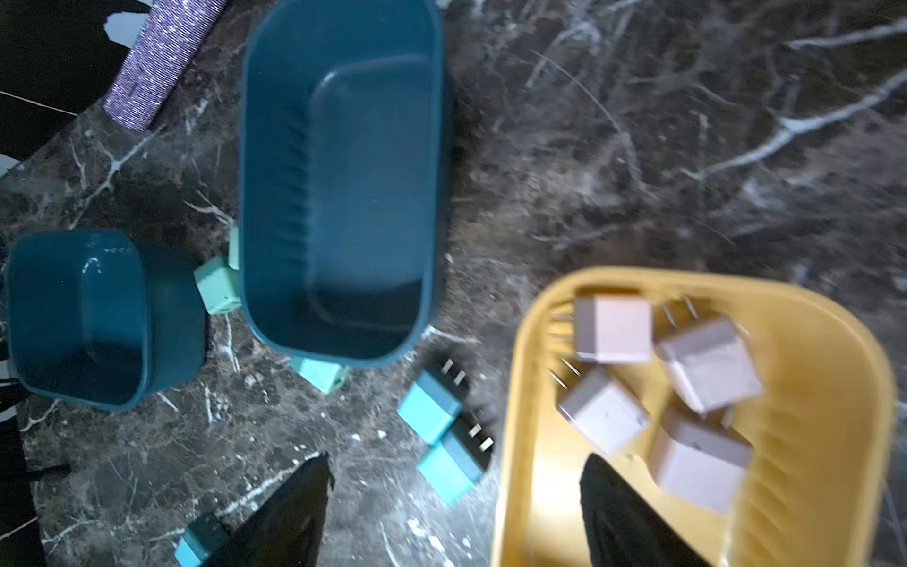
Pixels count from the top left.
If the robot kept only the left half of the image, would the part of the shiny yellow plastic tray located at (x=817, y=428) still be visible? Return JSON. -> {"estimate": "no"}
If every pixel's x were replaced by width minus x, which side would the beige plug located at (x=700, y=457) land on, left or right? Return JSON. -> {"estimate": "left"}
